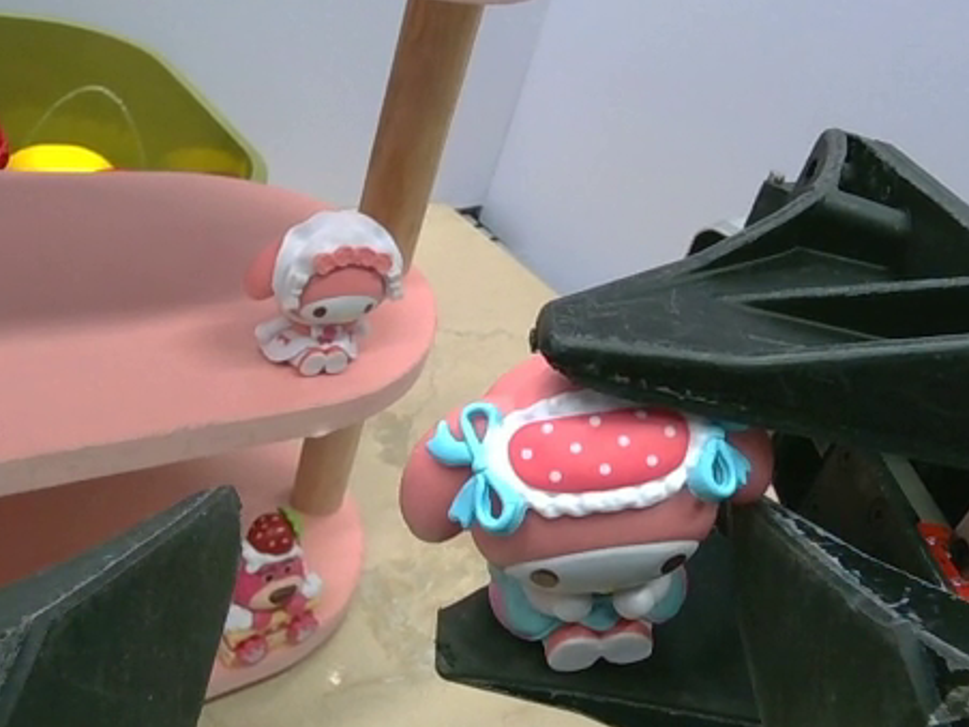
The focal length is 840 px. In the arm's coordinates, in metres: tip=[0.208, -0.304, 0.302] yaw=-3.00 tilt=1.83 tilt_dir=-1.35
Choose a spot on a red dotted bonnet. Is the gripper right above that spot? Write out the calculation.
Red dotted bonnet: at (579, 502)
Going straight down, the gripper lands at: (482, 517)
Gap right in the picture ≈ 0.008 m
Gap up in the picture ≈ -0.022 m
Picture right, in the arm's axes = (cos(yaw), sin(yaw)) = (cos(-3.00), sin(-3.00)) = (-0.990, -0.141)
Picture up, in the arm's axes = (-sin(yaw), cos(yaw)) = (0.141, -0.990)
Move = gap right · picture right + gap up · picture up = 0.008 · (-0.990, -0.141) + (-0.022) · (0.141, -0.990) = (-0.011, 0.021) m
Target = tip + move = (0.208, -0.304) + (-0.011, 0.021) = (0.197, -0.283) m
Length of the move = √((-0.011)² + 0.021²) = 0.024 m
Lined up (within 0.02 m)? 0.024 ≥ 0.02, so no
